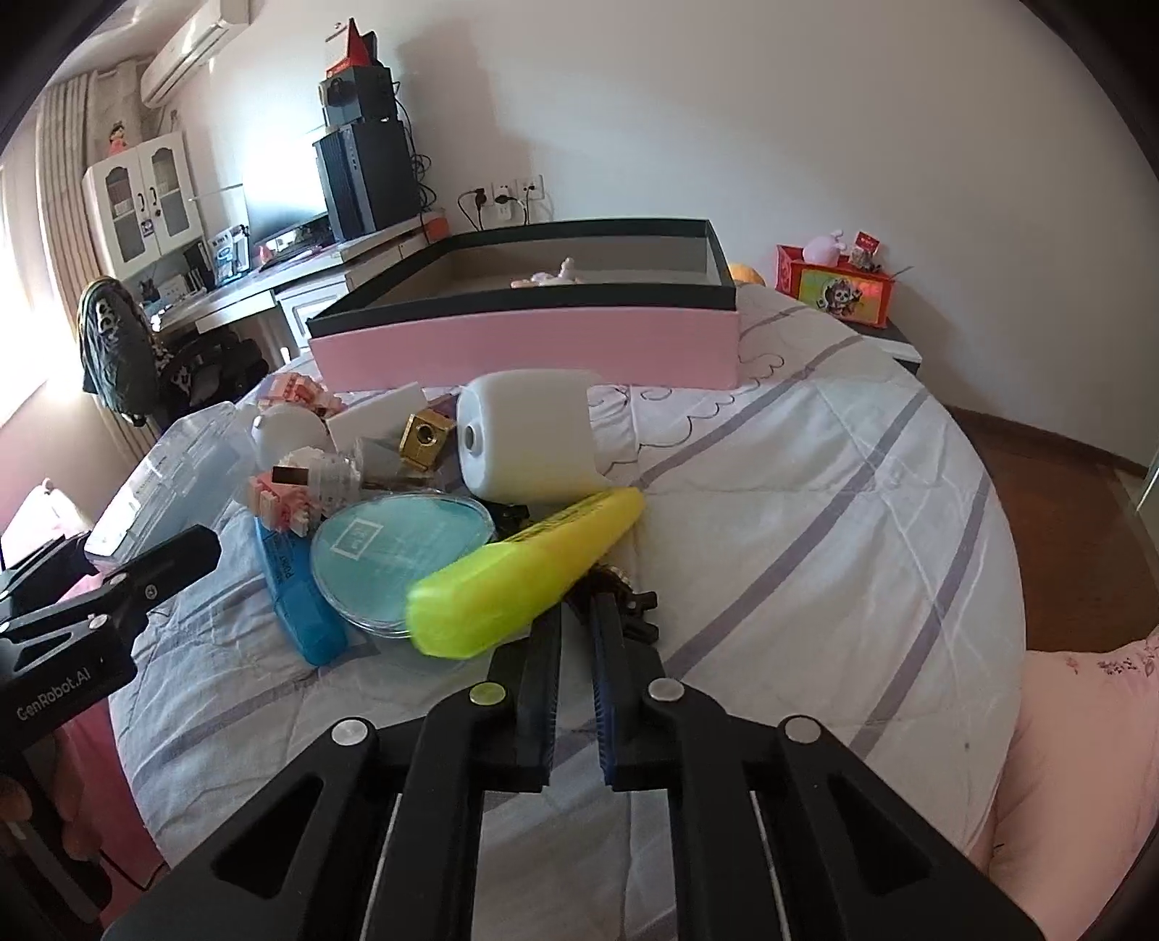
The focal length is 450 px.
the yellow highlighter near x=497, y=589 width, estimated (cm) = 2
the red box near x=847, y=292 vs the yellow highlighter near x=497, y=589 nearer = yellow highlighter
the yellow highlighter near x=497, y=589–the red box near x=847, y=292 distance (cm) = 130
